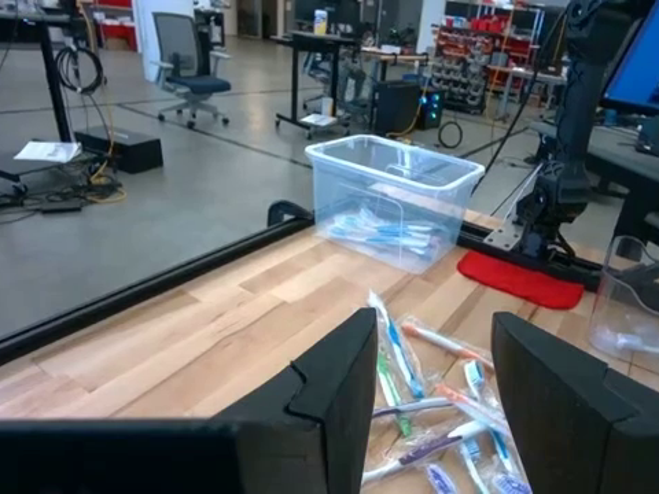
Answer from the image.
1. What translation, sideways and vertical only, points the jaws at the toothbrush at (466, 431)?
It needs 5.3 cm to the right and 23.6 cm down.
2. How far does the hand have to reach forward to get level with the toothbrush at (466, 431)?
22.6 cm.
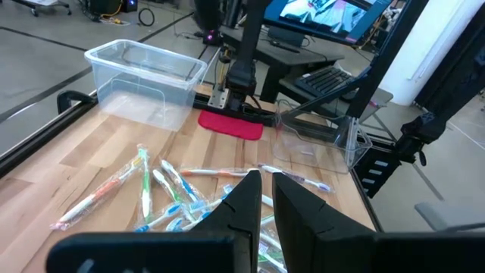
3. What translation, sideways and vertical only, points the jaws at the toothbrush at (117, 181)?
It needs 25.0 cm to the left and 17.6 cm down.
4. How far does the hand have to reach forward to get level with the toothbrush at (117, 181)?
30.4 cm.
